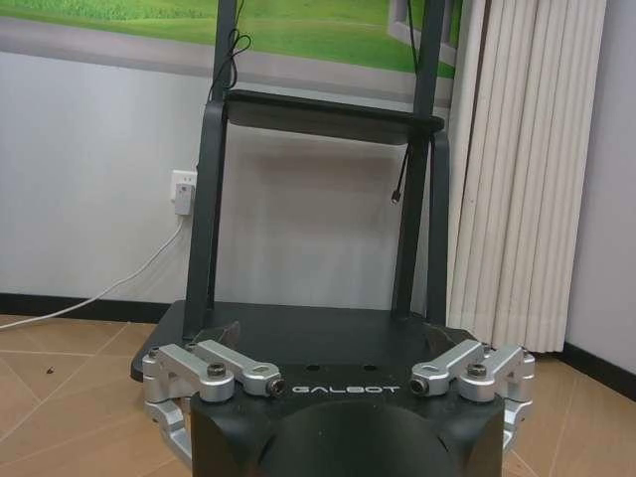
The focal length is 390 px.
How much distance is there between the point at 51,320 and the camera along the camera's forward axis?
103.3 centimetres

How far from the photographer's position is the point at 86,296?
107.8 cm

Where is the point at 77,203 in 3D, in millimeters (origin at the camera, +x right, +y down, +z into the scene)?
(-639, -105, 1049)

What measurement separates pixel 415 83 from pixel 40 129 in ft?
3.290

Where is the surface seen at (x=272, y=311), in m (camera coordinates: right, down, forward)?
(-0.106, 0.185, 1.037)

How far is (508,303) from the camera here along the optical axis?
106.3 centimetres

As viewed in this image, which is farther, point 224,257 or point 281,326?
point 224,257

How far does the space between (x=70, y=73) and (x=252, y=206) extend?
58.6 cm

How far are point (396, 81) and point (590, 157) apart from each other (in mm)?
581

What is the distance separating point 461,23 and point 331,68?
0.370m

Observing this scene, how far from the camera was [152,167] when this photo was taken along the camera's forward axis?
106.2 cm

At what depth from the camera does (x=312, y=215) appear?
3.695 feet

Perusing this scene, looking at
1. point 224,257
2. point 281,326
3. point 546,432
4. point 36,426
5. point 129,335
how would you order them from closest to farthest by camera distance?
point 36,426 → point 546,432 → point 281,326 → point 129,335 → point 224,257

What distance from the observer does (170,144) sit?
1.060 meters

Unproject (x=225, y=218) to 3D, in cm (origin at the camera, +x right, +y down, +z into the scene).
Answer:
(-24.6, -6.7, 109.8)

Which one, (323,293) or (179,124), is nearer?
(179,124)

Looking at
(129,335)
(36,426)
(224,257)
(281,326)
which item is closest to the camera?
(36,426)

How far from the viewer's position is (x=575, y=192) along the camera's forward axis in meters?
1.052

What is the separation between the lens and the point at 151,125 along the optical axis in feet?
3.443

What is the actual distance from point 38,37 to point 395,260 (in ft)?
3.710

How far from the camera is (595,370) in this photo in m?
1.010

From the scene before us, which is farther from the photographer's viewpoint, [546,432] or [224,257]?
[224,257]

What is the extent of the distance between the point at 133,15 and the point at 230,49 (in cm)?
32.1
